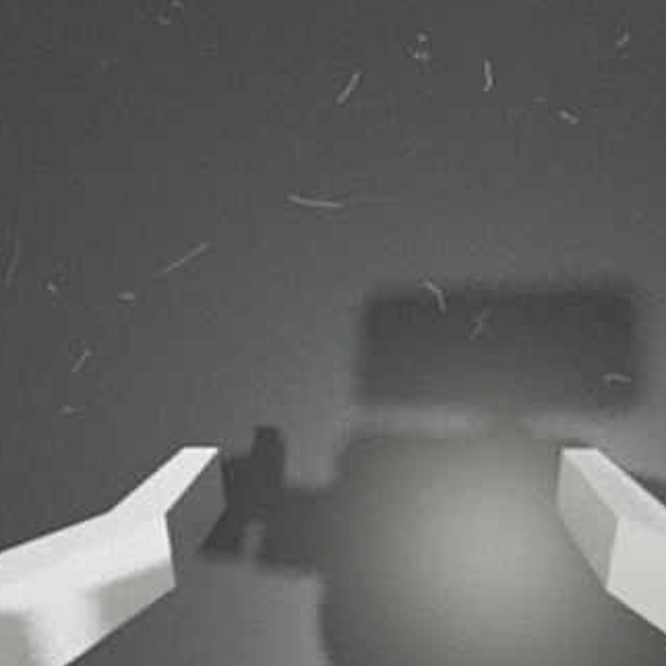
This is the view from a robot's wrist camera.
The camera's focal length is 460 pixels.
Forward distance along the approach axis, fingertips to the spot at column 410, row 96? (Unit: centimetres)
9.2cm
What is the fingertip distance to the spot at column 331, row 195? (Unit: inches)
4.2in
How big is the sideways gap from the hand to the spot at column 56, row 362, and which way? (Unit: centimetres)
12.8cm to the left
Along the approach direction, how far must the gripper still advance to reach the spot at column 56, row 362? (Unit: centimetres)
7.1cm
